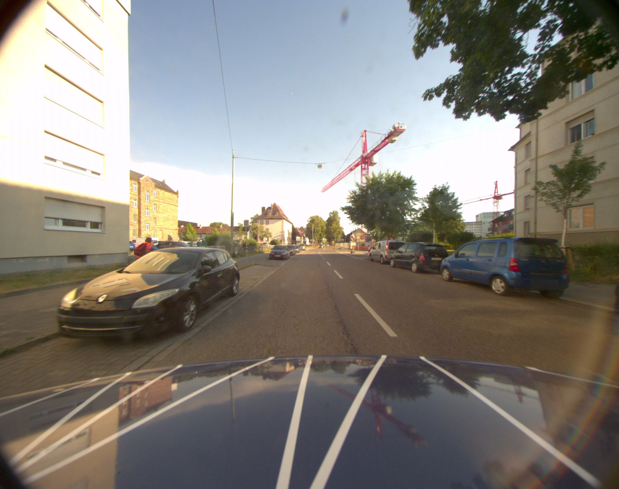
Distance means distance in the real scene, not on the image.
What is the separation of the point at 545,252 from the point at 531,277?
91 centimetres

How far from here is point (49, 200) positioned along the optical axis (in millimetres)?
9321

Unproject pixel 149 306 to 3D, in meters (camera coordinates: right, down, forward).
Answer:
(-2.46, 0.90, 3.31)

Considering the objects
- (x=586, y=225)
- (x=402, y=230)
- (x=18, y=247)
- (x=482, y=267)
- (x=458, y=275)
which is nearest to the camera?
(x=482, y=267)

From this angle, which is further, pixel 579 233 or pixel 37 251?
pixel 579 233

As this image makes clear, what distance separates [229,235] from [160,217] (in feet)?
165

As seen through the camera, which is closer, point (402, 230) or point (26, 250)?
point (26, 250)

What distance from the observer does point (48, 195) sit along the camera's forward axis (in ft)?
30.2

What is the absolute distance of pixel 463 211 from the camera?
16.6m

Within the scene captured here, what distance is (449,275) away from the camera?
8.24 metres

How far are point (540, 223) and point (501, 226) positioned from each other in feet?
231

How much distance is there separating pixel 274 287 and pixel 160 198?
229ft

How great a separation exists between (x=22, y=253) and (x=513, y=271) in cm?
1677

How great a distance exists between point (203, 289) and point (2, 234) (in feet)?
31.7

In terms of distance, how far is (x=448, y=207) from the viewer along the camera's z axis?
17.4m

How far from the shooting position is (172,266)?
184 inches

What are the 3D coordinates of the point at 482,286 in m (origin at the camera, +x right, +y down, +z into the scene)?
(5.25, 1.20, 6.65)

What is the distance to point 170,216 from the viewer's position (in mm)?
66527

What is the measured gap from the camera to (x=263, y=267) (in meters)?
15.4

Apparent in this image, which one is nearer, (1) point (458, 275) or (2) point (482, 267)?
(2) point (482, 267)

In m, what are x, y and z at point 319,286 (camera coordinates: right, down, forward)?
(0.35, 1.64, 9.02)

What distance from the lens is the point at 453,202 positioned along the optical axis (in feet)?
54.8

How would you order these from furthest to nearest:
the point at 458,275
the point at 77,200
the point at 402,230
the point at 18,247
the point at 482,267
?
the point at 402,230, the point at 77,200, the point at 18,247, the point at 458,275, the point at 482,267
